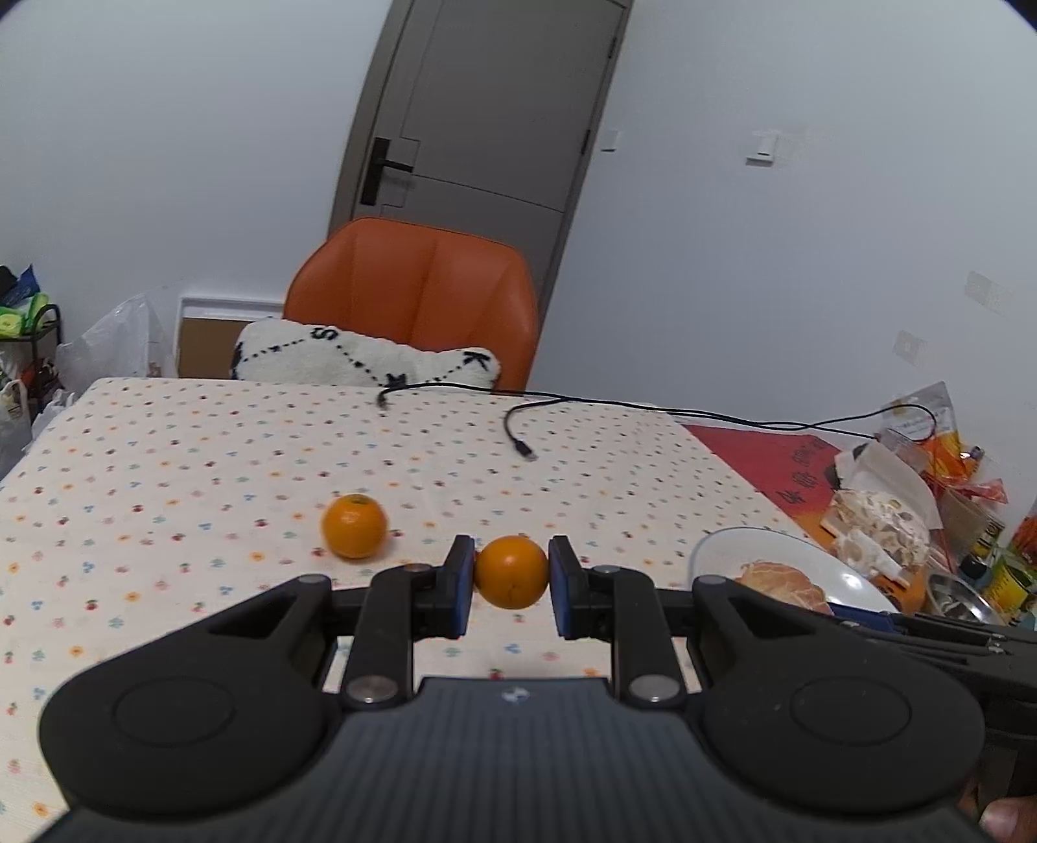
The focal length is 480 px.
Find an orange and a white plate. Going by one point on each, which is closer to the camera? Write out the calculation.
Orange: at (512, 563), depth ~ 13.5 cm
White plate: at (721, 554), depth ~ 31.7 cm
Comparison: 13.5 < 31.7
Answer: orange
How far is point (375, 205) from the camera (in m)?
1.450
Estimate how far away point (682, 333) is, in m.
1.263
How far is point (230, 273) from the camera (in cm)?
135.3
